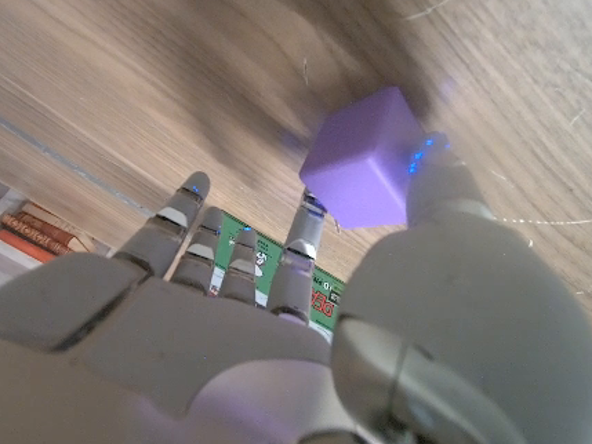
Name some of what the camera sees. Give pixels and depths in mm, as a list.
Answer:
- purple block (364, 159): 113 mm

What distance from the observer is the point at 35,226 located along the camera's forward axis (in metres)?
0.503

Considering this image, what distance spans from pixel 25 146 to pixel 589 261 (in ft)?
1.654

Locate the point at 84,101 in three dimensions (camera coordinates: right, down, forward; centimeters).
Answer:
(-16.3, -8.6, 22.9)

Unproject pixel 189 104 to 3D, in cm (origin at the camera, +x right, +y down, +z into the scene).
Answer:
(-6.8, -6.9, 19.2)

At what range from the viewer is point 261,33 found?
0.465 ft

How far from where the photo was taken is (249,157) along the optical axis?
0.211m

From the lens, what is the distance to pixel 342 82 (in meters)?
0.147

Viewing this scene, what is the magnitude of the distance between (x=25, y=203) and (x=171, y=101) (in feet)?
1.635

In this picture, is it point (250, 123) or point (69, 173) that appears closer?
point (250, 123)

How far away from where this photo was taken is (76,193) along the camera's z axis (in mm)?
391

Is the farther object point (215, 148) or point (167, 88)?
point (215, 148)

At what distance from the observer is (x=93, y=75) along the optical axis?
203 mm

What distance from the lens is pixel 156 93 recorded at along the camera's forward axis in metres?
0.195

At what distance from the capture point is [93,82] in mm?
208

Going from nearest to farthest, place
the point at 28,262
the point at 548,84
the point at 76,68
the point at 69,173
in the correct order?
the point at 548,84 < the point at 76,68 < the point at 69,173 < the point at 28,262

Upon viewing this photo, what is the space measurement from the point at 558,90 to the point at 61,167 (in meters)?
0.430

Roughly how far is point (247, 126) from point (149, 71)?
0.216 ft
